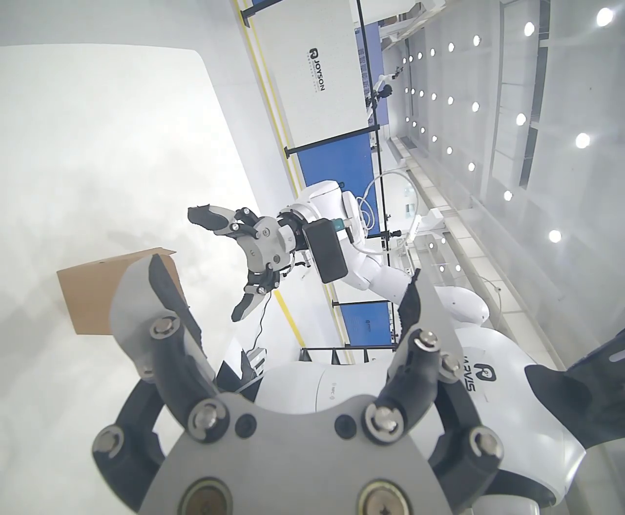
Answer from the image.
Depth estimate for the point at column 104, row 465, please. Reply in plain English.
That's 0.05 metres.
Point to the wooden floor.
I don't see any wooden floor in this image.
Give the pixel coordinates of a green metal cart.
I can't see the green metal cart here.
Point to the high ceiling.
column 488, row 140
